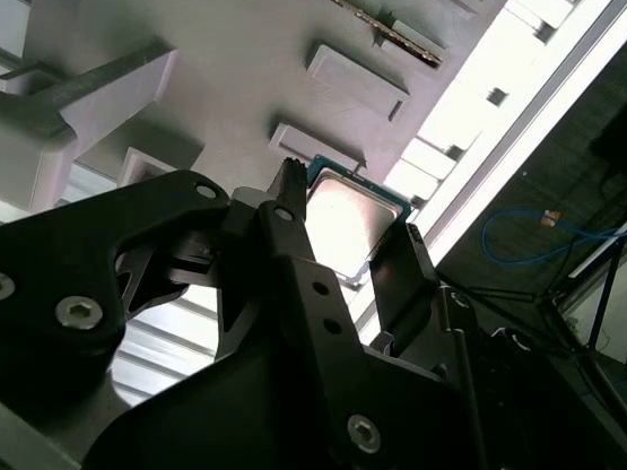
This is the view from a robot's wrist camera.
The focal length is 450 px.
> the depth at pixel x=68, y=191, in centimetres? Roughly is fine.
30 centimetres.
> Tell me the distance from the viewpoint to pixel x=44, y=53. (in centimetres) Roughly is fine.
25 centimetres.
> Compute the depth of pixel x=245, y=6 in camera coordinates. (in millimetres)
235 millimetres.
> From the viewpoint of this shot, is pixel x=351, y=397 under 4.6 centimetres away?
No.
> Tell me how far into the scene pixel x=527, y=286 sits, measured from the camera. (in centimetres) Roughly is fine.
137 centimetres.
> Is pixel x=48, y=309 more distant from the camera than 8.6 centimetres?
No.
